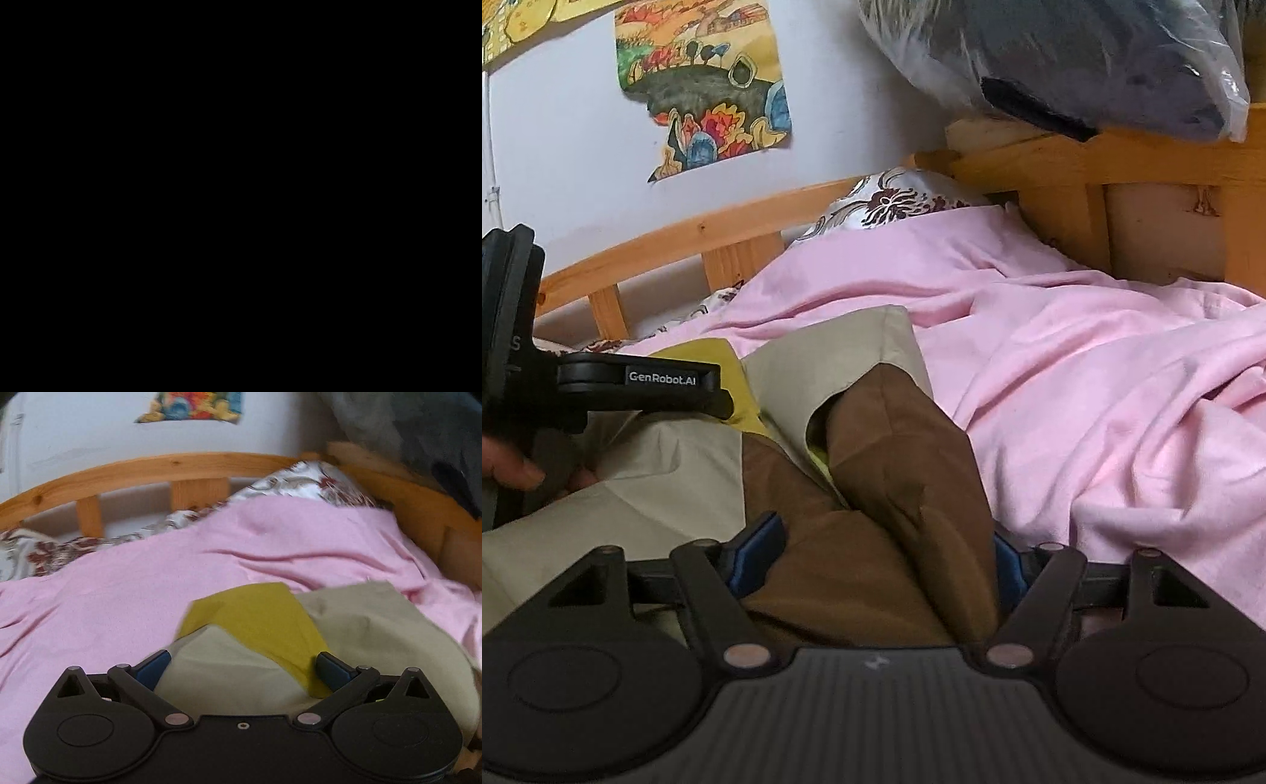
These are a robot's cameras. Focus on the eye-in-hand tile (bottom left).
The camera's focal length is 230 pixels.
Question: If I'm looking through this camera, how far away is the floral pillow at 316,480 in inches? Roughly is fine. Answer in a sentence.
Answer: The estimated depth of the floral pillow at 316,480 from the camera is 13 in.

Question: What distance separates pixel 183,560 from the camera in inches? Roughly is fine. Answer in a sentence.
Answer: The camera's distance to pixel 183,560 comes out to 11 in.

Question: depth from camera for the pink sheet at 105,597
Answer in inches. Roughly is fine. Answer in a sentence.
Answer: From the viewpoint of this photo, the pink sheet at 105,597 is 9 in away.

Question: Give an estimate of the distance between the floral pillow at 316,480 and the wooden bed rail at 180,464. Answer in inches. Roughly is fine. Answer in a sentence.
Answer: The estimated distance from the wooden bed rail at 180,464 to the floral pillow at 316,480 is 10 in.

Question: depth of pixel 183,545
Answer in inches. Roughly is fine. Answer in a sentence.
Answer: Pixel 183,545 appears at a camera distance of 13 in.

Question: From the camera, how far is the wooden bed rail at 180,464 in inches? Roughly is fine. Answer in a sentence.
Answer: From the viewpoint of this photo, the wooden bed rail at 180,464 is 14 in away.

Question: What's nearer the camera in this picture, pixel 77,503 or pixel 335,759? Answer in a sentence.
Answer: From the camera's viewpoint, the closer of pixel 77,503 and pixel 335,759 is pixel 335,759.

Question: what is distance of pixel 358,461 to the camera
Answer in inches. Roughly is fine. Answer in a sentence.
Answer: Pixel 358,461 is at a depth of 16 in.

